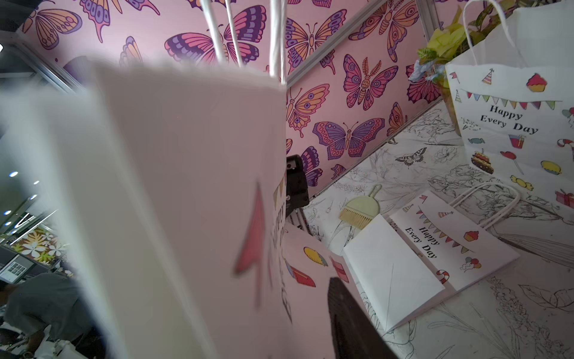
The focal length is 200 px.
Query: Which gripper-frame move puts the fingers right at the bag located at (511,79)?
(a) 33.6 centimeters left; 7.4 centimeters down; 26.6 centimeters forward (b) 33.6 centimeters right; 7.4 centimeters up; 26.6 centimeters forward (c) 33.6 centimeters left; 7.4 centimeters up; 26.6 centimeters forward (d) 33.6 centimeters right; 7.4 centimeters down; 26.6 centimeters forward
Result: (b) 33.6 centimeters right; 7.4 centimeters up; 26.6 centimeters forward
